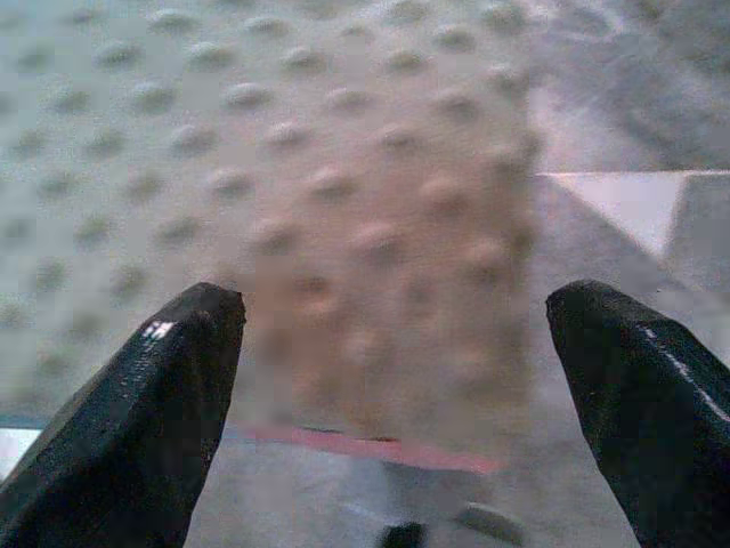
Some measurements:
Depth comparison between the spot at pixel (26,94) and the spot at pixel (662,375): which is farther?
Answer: The spot at pixel (26,94)
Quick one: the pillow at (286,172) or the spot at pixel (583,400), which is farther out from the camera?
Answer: The pillow at (286,172)
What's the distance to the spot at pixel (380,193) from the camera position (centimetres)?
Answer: 11.8 cm
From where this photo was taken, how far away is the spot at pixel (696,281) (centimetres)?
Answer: 47.3 cm
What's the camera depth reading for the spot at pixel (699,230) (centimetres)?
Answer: 48.8 cm
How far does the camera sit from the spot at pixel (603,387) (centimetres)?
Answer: 8.0 cm
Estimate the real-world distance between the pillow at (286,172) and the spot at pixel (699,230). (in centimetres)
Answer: 52.2 cm
